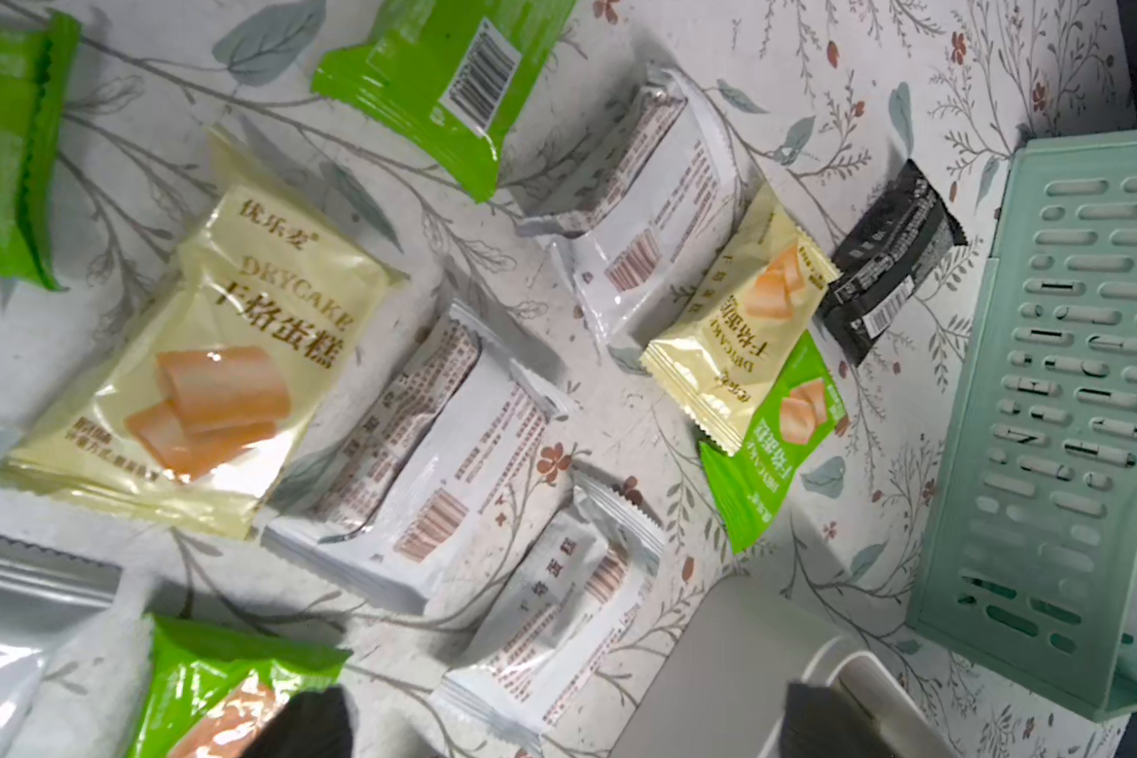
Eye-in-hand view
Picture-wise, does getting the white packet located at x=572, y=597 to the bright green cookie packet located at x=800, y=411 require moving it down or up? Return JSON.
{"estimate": "up"}
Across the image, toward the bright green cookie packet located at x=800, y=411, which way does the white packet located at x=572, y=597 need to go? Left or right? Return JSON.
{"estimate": "right"}
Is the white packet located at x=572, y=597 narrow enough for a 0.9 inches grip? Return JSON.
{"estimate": false}
